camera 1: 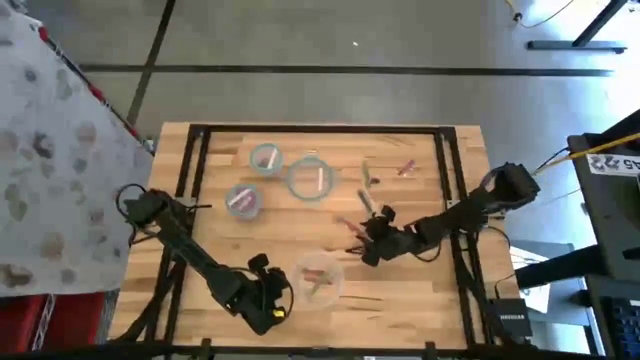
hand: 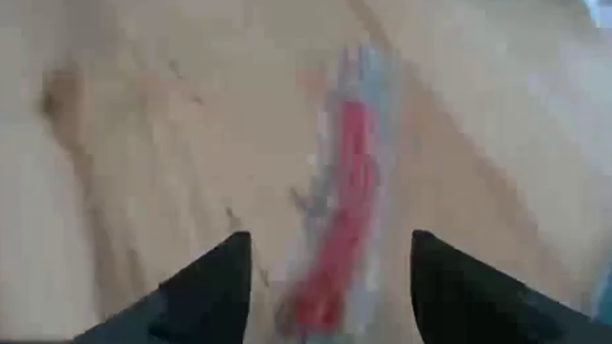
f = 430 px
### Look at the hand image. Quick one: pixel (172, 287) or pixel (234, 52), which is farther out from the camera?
Pixel (234, 52).

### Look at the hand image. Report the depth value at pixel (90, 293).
10.8 cm.

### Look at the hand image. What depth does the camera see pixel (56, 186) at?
13.0 cm.

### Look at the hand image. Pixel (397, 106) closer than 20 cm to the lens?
Yes.

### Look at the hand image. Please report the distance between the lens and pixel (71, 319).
10.5 cm.

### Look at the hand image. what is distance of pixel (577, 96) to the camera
16.5 cm.

